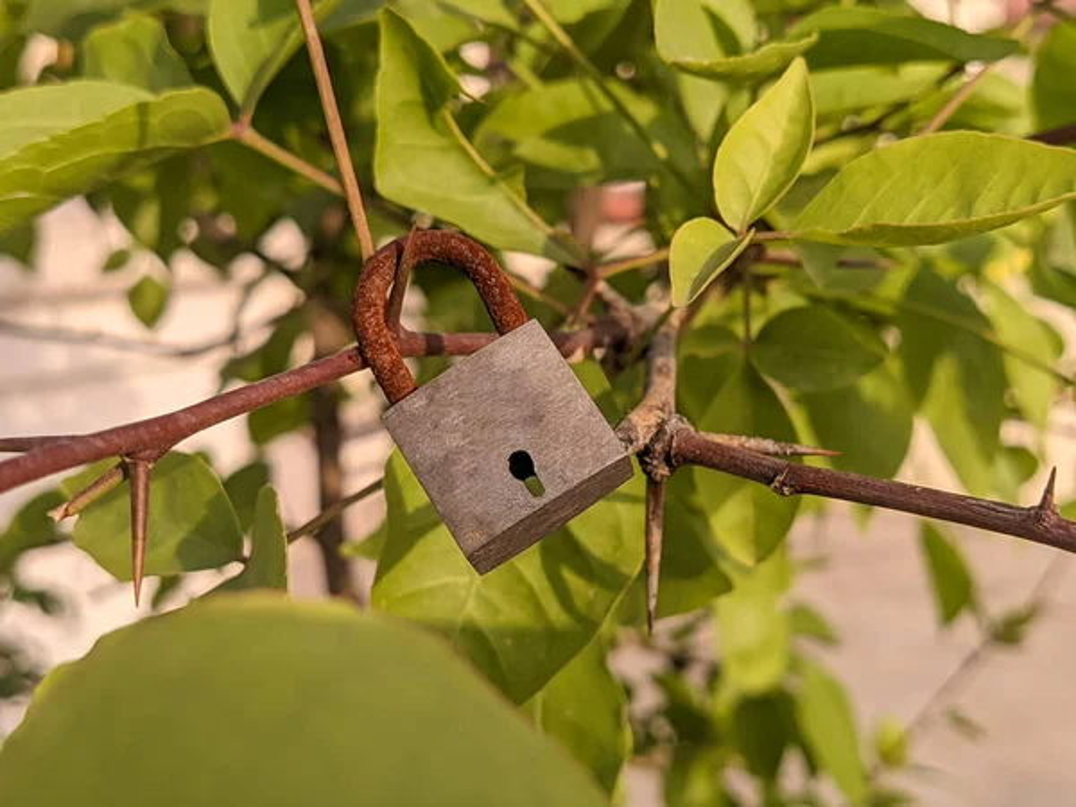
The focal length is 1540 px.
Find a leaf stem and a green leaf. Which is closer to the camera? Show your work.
Leaf stem: pixel (286, 158), depth ≈ 31.7 cm
Green leaf: pixel (517, 590), depth ≈ 27.2 cm
Compare the depths: 27.2 < 31.7
Answer: green leaf
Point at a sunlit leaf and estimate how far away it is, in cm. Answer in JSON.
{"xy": [443, 151], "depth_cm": 30.1}
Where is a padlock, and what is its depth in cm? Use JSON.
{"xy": [490, 416], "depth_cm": 24.0}
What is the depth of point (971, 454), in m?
0.392
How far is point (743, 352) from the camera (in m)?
0.337
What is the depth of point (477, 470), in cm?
23.7
